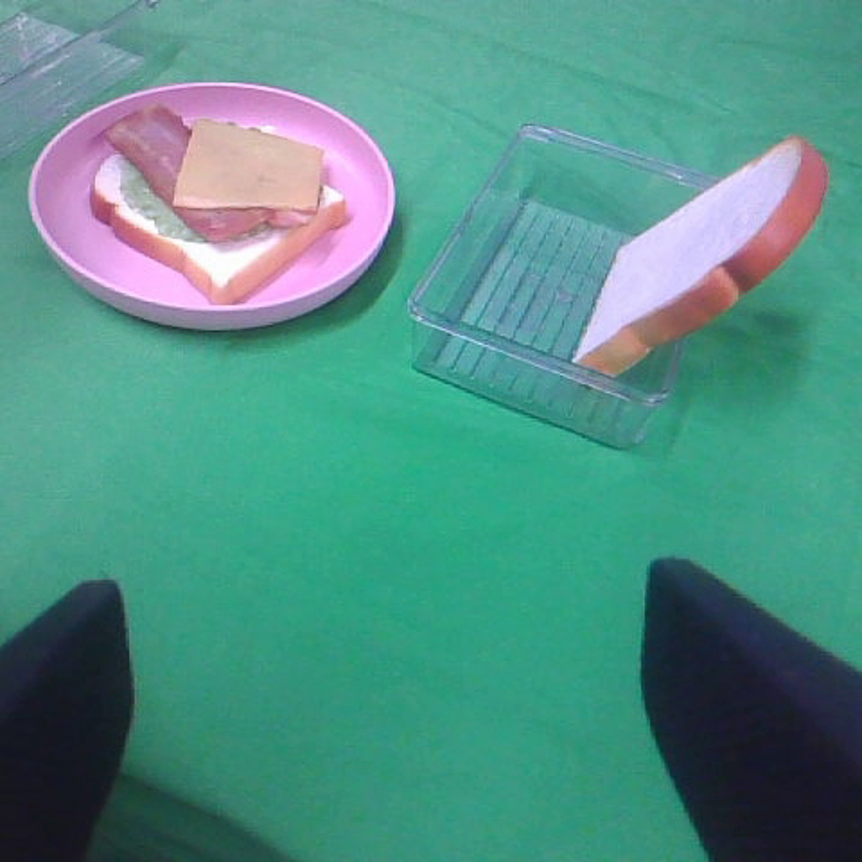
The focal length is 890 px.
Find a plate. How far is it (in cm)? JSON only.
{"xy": [128, 279], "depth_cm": 49.4}
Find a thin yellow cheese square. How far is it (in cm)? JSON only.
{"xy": [236, 169], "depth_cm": 52.0}
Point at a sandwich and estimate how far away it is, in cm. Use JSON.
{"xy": [216, 198], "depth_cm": 50.0}
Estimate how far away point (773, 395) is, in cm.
48.8
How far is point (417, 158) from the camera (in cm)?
60.2
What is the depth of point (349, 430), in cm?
44.6
